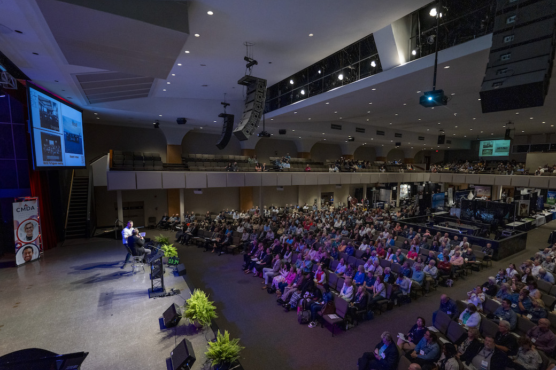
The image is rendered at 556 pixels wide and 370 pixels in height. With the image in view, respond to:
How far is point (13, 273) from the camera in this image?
8.41m

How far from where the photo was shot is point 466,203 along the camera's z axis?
1592 cm

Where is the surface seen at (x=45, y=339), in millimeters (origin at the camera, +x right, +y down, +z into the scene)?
(-4354, 2929, 5092)

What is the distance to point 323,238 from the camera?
10.2m

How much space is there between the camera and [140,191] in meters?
17.7

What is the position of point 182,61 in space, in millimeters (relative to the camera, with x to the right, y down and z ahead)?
(-3116, -4057, 8951)

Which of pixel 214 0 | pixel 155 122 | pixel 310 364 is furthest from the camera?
pixel 155 122

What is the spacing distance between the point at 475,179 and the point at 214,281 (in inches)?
896

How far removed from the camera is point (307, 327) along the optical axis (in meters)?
5.83

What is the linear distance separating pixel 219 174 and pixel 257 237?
6.37 metres

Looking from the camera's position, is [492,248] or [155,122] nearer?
[492,248]

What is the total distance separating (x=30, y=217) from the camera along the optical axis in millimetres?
9303

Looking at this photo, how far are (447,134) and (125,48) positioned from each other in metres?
26.4

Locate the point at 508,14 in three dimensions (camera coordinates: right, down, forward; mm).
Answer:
(3772, -2779, 4144)

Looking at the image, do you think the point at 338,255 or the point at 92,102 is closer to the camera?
the point at 338,255

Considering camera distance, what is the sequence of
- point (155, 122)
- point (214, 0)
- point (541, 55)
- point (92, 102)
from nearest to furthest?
point (541, 55) < point (214, 0) < point (92, 102) < point (155, 122)

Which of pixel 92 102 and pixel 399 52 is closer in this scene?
pixel 399 52

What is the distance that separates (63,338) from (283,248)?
6.33 meters

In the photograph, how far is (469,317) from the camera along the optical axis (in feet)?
15.5

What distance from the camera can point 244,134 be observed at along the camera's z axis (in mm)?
8800

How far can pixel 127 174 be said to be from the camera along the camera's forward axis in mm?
13639

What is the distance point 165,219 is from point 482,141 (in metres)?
29.1

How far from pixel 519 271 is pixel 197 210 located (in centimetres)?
1807
